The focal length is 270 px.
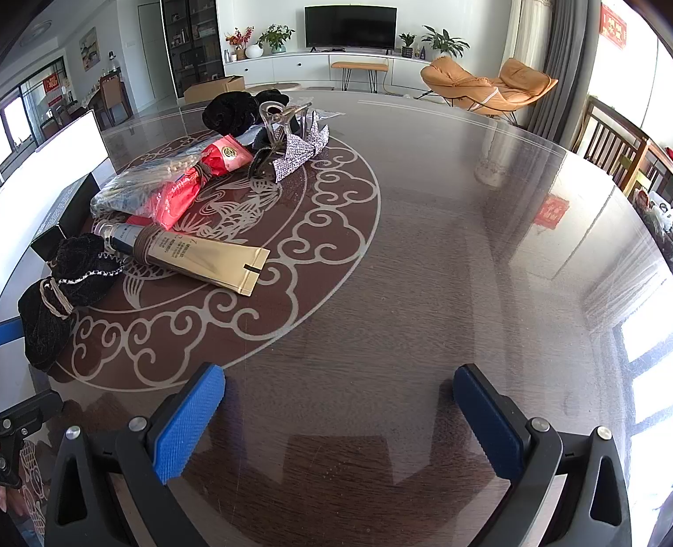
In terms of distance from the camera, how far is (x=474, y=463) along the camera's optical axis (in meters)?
0.083

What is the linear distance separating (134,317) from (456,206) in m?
0.231

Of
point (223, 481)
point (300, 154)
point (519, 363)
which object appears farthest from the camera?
point (300, 154)

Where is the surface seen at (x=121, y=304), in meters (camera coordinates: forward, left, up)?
(0.132, 0.136, -0.018)

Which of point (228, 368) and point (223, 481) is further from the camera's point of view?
point (228, 368)

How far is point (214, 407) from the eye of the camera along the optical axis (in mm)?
92

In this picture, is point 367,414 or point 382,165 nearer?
point 367,414

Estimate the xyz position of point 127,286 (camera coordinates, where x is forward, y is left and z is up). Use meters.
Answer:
(0.142, 0.139, -0.007)

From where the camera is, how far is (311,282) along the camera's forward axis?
0.468 ft

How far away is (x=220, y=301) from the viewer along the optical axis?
135mm

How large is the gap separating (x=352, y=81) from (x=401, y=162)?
276.8 cm

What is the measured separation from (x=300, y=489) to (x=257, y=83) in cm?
343.0

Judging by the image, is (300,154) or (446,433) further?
(300,154)

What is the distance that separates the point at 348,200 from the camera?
0.188m

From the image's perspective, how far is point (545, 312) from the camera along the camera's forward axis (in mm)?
129

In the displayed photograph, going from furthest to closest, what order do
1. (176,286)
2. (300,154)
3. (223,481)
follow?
(300,154) > (176,286) > (223,481)

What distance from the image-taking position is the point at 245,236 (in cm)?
16.6

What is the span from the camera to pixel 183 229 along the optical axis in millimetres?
173

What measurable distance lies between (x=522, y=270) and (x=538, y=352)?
5.9 centimetres

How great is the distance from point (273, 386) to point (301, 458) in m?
0.033

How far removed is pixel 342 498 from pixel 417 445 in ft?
0.121

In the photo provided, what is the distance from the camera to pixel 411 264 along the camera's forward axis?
151mm

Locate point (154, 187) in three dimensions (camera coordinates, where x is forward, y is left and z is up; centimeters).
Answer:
(15.7, 13.1, 6.3)
